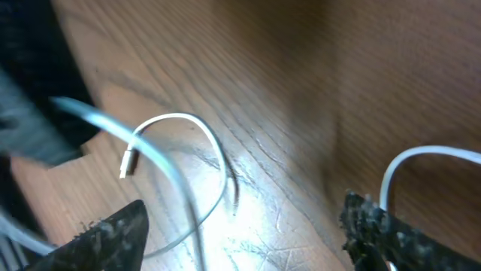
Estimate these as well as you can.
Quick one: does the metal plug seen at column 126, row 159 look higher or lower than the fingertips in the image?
Higher.
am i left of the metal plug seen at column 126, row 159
No
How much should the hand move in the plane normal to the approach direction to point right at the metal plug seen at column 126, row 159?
Left by 0.097 m, then down by 0.036 m.
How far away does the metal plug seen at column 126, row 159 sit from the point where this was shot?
About 0.209 m.
